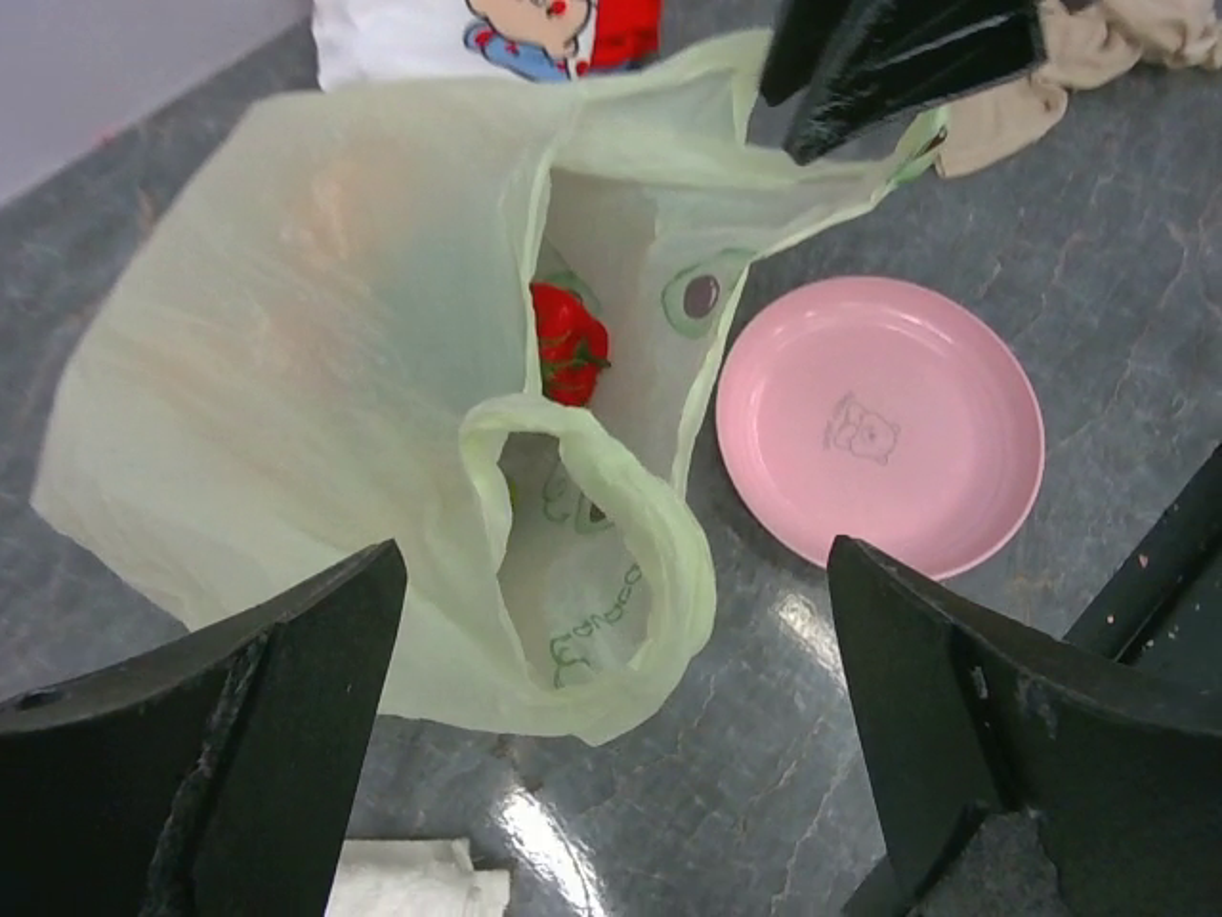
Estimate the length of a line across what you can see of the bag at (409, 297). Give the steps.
Actual size ≈ 27.8 cm
Edge pixels: (184, 193), (696, 431)
Size in pixels = sqrt((696 - 184)^2 + (431 - 193)^2) = 565 px
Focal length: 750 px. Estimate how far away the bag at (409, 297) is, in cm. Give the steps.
Depth = focal length * actual size / size in pixels = 750 * 27.8 / 565 = 36.9 cm
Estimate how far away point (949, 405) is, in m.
0.480
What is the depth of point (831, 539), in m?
0.444
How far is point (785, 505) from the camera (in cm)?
45.1
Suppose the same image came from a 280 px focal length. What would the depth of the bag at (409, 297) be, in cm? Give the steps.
Depth = focal length * actual size / size in pixels = 280 * 27.8 / 565 = 13.8 cm
